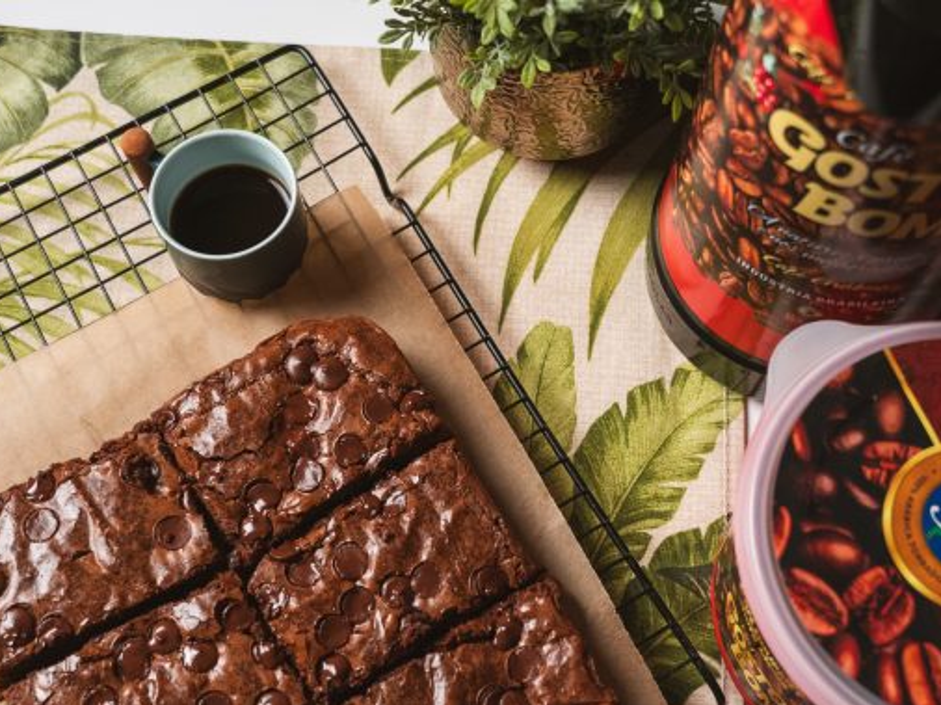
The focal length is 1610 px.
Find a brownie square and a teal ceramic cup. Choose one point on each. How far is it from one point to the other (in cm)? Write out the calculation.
Brownie square: pixel (69, 551), depth ≈ 51.9 cm
Teal ceramic cup: pixel (251, 259), depth ≈ 52.7 cm
Gap in the image plane ≈ 11.1 cm
Depth gap = 52.7 - 51.9 = 0.8 cm
Total distance = sqrt(gap in the image plane^2 + depth gap^2) = sqrt(11.1^2 + 0.8^2) = 11.1 cm
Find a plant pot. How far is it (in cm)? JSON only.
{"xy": [545, 105], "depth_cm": 53.3}
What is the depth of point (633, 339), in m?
0.57
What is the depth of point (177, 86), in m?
0.60
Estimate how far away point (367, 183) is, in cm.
58.8
